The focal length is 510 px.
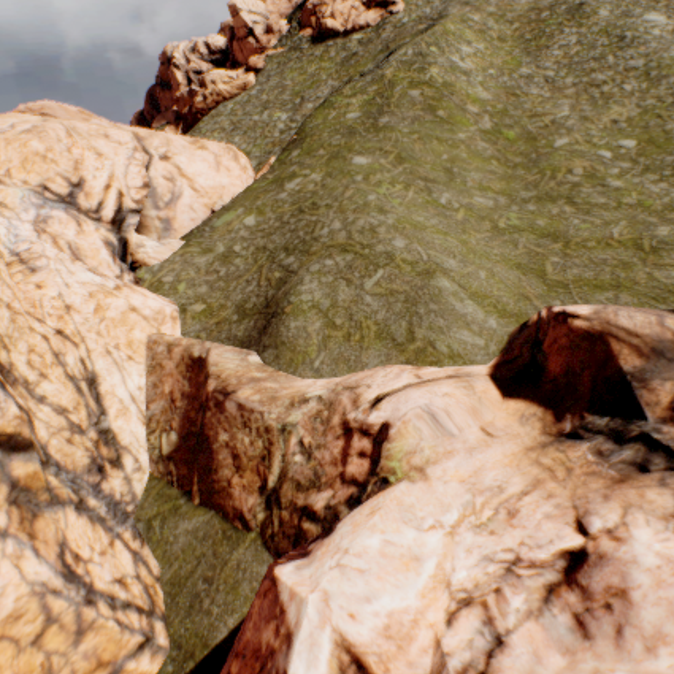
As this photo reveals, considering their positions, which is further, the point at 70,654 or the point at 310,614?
the point at 70,654

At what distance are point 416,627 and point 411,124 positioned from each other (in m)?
29.0

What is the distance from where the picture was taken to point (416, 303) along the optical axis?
1790 cm

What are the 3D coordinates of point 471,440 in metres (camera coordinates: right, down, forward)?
(3.37, 2.50, 12.74)

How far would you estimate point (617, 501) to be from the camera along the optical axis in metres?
9.45

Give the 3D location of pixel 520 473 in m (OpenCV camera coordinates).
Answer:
(4.10, 2.97, 11.40)

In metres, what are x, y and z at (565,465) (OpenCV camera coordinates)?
(4.98, 2.74, 11.08)

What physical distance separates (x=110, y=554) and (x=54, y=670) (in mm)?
2673

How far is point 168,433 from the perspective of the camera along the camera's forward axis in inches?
705

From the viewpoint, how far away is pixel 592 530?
9.11m

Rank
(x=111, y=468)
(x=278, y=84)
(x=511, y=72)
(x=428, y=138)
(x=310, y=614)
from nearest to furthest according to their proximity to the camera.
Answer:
(x=310, y=614)
(x=111, y=468)
(x=428, y=138)
(x=511, y=72)
(x=278, y=84)

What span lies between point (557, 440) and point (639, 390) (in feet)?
7.12

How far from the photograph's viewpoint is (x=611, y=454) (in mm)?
10682

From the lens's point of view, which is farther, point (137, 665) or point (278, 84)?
point (278, 84)

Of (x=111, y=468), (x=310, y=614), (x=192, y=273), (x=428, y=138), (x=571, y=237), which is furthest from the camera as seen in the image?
(x=428, y=138)

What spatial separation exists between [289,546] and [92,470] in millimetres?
5850

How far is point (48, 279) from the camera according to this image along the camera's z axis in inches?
728

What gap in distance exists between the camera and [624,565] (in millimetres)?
8227

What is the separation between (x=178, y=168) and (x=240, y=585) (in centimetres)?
2441

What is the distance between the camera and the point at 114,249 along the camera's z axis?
23.8 meters

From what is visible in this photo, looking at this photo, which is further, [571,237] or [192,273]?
[192,273]

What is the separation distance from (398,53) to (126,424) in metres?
36.1

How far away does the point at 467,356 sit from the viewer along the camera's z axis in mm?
16320
